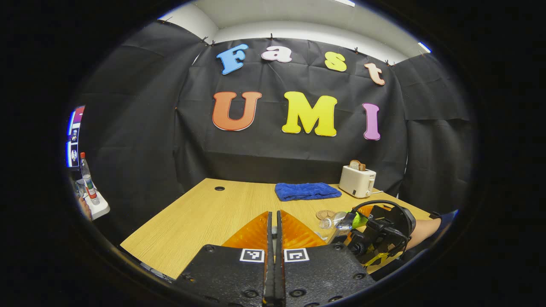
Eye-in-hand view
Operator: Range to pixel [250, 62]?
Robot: 0.738m.
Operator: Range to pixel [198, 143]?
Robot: 0.728m.
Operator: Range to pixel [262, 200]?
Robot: 0.568m.
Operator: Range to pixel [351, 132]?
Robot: 0.743m.
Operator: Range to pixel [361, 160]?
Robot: 0.758m.
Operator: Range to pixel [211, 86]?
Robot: 0.725m.
